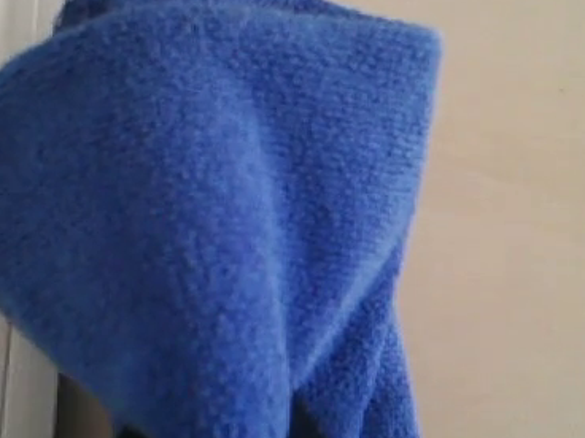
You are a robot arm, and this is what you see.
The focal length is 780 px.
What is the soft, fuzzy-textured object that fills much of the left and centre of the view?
A blue cloth

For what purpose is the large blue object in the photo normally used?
It is normally used for wiping, cleaning or drying surfaces.

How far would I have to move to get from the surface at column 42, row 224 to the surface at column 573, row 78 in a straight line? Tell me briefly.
Somewhere around 0.150 meters.

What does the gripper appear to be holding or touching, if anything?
Apparently the fuzzy blue fabric, though the gripper is not clearly visible

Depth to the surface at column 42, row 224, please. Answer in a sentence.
It's roughly 0.099 meters from the lens.

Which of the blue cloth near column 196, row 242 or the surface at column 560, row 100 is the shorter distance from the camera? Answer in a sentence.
It looks like the blue cloth near column 196, row 242 is nearer.

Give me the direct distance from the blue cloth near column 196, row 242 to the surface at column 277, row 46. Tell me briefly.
Approximately 0.029 meters.

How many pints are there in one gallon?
Eight pints

